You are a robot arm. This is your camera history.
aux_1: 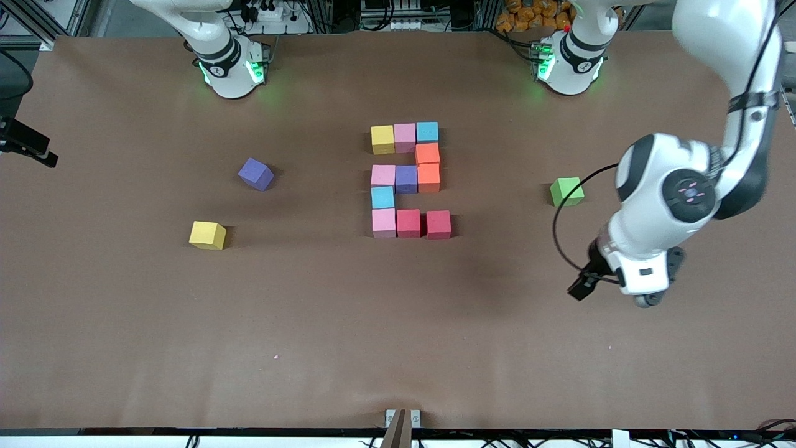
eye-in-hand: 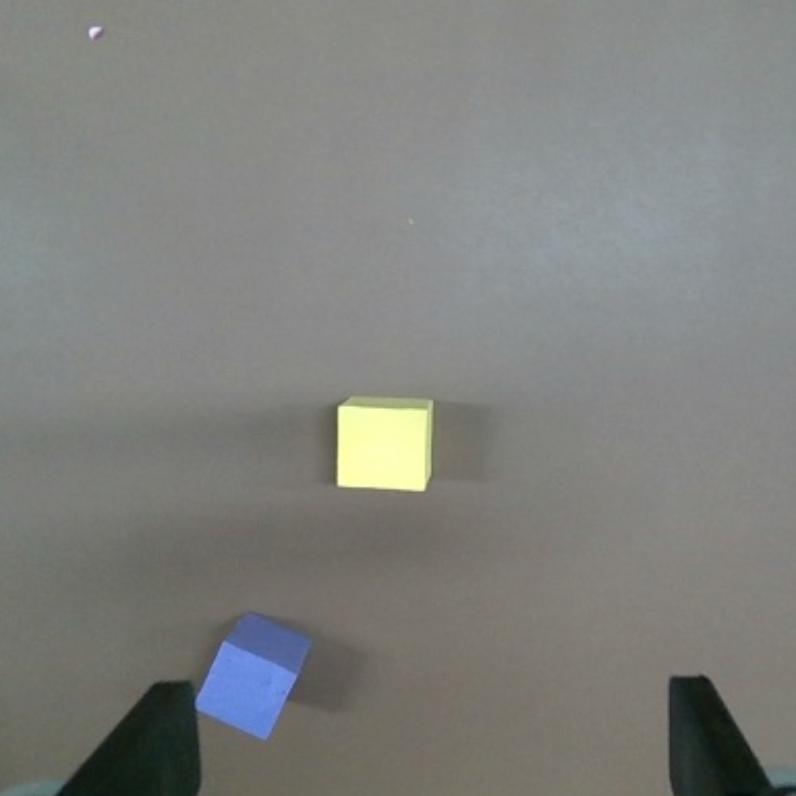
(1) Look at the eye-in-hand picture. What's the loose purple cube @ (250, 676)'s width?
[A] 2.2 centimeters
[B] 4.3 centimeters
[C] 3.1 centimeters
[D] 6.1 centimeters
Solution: [D]
